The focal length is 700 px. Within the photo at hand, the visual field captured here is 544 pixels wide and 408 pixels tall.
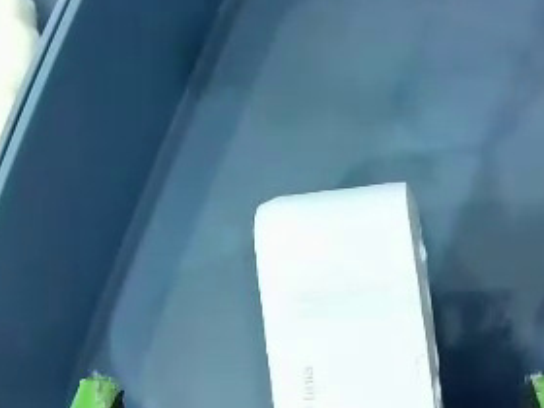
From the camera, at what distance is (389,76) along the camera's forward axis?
282 millimetres

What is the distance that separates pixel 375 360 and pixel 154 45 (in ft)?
0.50

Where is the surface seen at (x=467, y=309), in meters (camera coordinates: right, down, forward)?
(0.075, 0.041, 0.262)

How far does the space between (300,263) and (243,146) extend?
10.1 cm

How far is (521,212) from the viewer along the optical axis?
26.0cm

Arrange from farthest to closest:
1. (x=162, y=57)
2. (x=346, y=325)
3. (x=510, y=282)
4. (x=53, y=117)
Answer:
1. (x=162, y=57)
2. (x=510, y=282)
3. (x=53, y=117)
4. (x=346, y=325)

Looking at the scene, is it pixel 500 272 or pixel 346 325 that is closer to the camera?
pixel 346 325

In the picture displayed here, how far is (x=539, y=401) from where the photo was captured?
0.12 metres

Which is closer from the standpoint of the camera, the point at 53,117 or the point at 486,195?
the point at 53,117

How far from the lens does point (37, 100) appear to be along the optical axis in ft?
0.74

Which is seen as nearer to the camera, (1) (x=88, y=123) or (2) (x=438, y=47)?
(1) (x=88, y=123)

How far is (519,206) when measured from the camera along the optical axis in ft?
0.86

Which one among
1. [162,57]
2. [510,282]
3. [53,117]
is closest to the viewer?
[53,117]

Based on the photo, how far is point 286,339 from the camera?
0.20m

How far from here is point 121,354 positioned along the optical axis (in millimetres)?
298

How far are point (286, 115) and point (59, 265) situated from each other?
110 mm

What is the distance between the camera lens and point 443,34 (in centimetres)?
27.8

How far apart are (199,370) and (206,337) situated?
14 mm

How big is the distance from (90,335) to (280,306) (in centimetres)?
12.9

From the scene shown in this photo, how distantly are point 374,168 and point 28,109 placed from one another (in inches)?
5.29

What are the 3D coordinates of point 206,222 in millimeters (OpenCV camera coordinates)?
(-27, 8, 295)

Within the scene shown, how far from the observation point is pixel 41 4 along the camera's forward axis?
0.34 metres

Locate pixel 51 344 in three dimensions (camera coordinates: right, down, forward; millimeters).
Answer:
(-92, 58, 280)
